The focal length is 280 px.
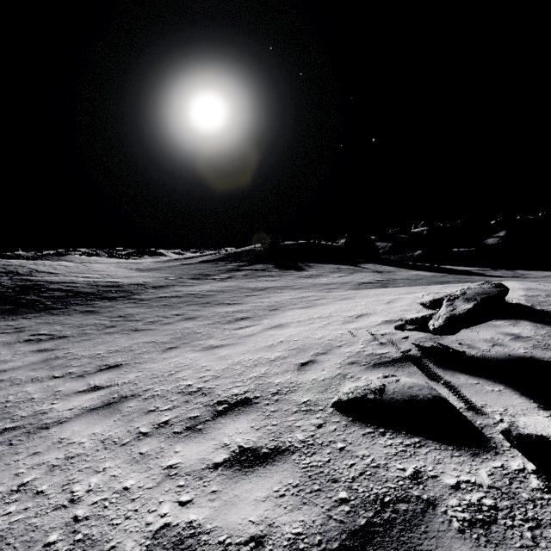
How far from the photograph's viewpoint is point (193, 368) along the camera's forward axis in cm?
520

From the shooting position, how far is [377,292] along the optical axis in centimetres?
1117

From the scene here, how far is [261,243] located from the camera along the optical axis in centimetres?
3566

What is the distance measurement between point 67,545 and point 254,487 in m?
1.34

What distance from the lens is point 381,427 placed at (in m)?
2.54

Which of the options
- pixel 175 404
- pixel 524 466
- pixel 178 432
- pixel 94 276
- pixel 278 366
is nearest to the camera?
pixel 524 466

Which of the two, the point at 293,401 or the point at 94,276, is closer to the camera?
the point at 293,401

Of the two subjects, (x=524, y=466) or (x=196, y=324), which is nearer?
(x=524, y=466)

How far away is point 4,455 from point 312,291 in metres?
11.7

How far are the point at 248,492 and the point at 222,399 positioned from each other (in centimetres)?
174

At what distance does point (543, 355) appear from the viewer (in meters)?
3.22

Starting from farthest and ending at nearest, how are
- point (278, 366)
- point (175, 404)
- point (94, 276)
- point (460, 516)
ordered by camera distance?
point (94, 276) > point (278, 366) > point (175, 404) > point (460, 516)

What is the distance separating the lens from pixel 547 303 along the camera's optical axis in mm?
5020

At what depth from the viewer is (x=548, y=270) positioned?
51.3 meters

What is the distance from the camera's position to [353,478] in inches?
80.6

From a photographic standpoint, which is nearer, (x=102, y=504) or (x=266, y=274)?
(x=102, y=504)

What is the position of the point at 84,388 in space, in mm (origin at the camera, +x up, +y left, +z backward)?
(-2149, 3620, -5230)

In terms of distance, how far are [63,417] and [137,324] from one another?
609 cm

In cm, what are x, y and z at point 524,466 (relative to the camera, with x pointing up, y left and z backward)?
(-130, -170, -188)

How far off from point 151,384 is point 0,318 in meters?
11.3

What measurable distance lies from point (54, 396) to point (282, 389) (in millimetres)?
4400

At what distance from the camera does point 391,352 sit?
4.13 metres

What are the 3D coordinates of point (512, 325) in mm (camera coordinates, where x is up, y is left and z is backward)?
(-759, -3635, -4223)
